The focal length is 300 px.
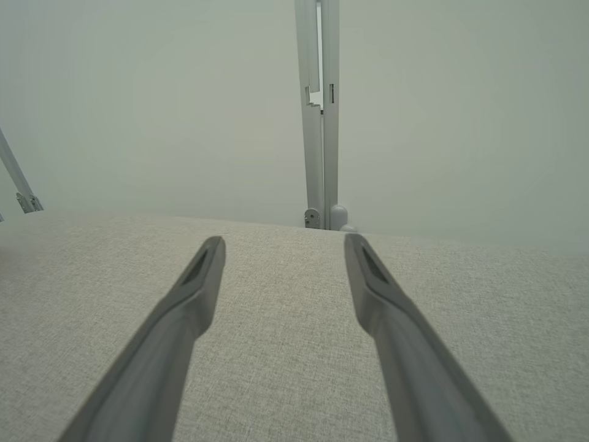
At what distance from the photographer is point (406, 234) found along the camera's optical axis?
700 millimetres

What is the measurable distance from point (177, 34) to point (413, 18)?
1.473 feet

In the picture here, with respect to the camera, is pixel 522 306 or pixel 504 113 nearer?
pixel 522 306

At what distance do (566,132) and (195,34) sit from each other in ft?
2.285

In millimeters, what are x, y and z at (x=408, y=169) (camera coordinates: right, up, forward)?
(229, 104, 628)

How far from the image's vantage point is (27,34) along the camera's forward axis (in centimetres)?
67.6

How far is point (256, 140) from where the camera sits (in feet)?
2.193

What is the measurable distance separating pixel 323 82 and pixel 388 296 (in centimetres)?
58.1

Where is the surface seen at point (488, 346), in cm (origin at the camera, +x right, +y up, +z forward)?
(14.1, -9.2, 22.8)

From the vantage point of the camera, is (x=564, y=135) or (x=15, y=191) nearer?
(x=564, y=135)

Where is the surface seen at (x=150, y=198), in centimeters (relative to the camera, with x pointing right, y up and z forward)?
(-41.2, 6.3, 83.9)

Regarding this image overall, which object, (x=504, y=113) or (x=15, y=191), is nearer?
(x=504, y=113)

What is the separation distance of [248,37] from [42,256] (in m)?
0.507

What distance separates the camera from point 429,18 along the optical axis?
49.7cm

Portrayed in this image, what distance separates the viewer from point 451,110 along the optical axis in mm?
554

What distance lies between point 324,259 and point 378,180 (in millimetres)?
377

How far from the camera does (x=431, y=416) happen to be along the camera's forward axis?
0.057 meters

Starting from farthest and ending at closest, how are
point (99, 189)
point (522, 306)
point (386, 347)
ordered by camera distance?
1. point (99, 189)
2. point (522, 306)
3. point (386, 347)

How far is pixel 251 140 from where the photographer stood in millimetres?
671

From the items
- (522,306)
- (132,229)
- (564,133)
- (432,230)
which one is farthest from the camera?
(432,230)

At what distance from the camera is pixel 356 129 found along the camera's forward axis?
618mm

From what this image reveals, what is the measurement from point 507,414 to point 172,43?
2.458 feet

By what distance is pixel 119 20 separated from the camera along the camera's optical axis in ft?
1.999
